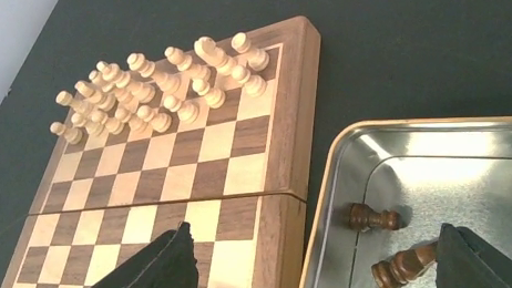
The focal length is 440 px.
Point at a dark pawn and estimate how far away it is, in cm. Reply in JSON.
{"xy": [364, 218], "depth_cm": 24.5}
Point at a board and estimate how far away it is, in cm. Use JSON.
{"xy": [225, 172], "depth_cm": 30.5}
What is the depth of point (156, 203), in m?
0.327
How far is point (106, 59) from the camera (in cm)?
52.4
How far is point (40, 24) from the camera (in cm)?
74.9
